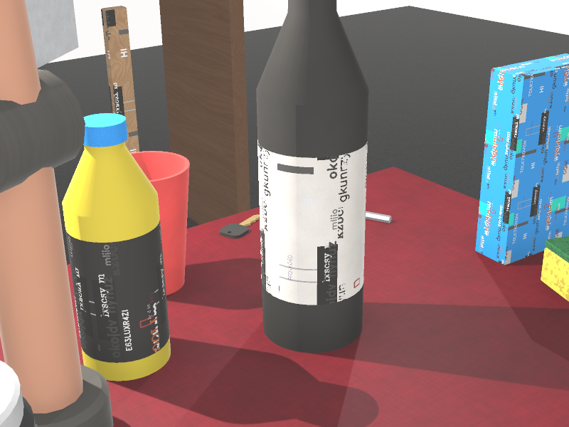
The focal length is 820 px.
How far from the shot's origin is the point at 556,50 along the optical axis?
5.222m

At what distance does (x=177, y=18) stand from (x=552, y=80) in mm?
2085

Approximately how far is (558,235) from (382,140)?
9.626 ft

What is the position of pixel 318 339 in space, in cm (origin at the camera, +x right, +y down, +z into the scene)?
(2.5, 9.1, 59.3)

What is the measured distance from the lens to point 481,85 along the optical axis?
14.662ft

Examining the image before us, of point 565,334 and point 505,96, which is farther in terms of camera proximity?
point 505,96

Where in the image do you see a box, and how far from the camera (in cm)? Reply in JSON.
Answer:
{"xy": [525, 160], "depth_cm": 68.4}

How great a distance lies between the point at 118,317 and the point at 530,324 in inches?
12.17

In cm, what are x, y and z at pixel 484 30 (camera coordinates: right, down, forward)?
(140.9, -128.4, 579.9)

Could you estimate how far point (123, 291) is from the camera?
21.33 inches

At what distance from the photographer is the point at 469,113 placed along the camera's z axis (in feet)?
13.145

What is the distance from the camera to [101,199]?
1.705ft

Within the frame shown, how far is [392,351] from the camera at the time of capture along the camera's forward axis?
0.597 metres

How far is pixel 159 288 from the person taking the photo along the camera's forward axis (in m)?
0.563

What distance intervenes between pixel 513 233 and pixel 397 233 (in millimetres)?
115

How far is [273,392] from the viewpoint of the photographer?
0.554 meters

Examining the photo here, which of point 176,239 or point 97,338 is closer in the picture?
point 97,338

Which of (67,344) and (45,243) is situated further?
(67,344)
